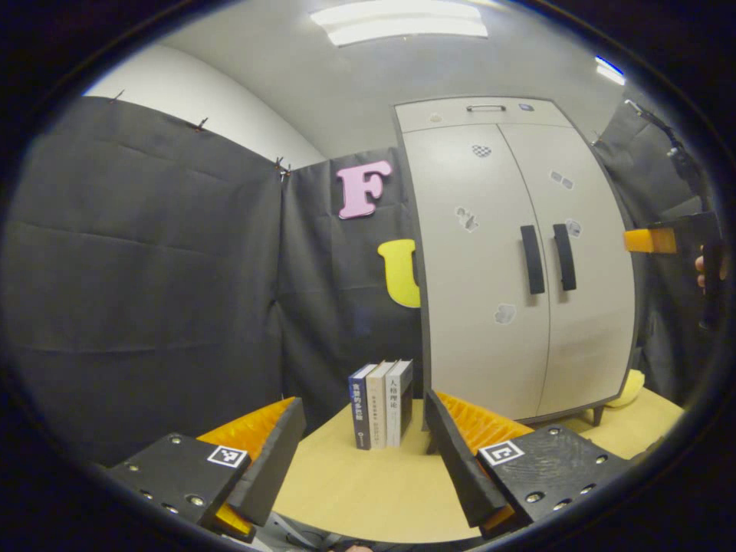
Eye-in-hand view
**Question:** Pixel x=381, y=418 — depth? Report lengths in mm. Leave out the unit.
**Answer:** 574

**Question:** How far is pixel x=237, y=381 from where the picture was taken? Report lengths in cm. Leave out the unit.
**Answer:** 85.2

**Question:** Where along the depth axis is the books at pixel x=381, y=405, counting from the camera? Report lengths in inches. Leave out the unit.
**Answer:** 22.8

